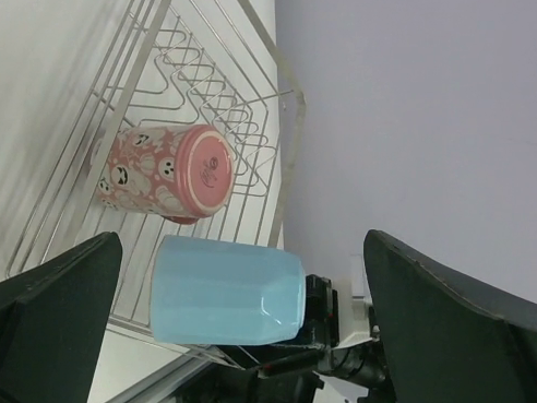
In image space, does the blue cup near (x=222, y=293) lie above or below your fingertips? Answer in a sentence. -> In the image, the blue cup near (x=222, y=293) is below the fingertips.
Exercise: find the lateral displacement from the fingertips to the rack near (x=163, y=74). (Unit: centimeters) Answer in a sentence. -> With respect to the gripper tips, the lateral displacement of the rack is 10.1 centimeters left.
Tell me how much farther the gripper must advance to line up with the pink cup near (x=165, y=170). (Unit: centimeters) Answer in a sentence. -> The remaining forward travel before the fingers are even with the pink cup near (x=165, y=170) is 16.3 centimeters.
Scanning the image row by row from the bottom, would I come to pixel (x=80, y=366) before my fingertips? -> Yes.
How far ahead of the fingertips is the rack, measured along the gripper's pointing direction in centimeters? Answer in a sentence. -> The gripper's remaining advance to be level with the rack is 38.1 centimeters.
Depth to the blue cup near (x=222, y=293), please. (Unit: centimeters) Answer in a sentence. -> The distance from the camera to the blue cup near (x=222, y=293) comes out to 30.4 centimeters.
